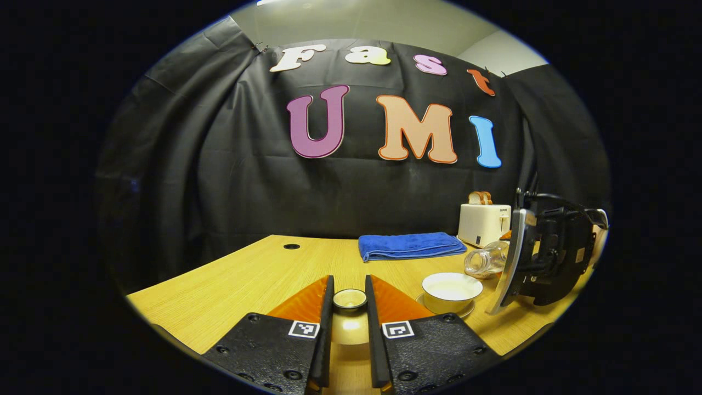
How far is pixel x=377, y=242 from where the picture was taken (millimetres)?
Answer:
536mm from the camera.
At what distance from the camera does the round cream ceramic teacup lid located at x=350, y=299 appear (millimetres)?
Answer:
Looks like 108mm.
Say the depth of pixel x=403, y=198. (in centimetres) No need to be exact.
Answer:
Roughly 64cm from the viewpoint.
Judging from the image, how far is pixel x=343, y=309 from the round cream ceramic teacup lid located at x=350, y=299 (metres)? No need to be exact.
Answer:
0.01m
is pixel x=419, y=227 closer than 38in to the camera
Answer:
yes
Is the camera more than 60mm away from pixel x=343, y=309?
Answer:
yes
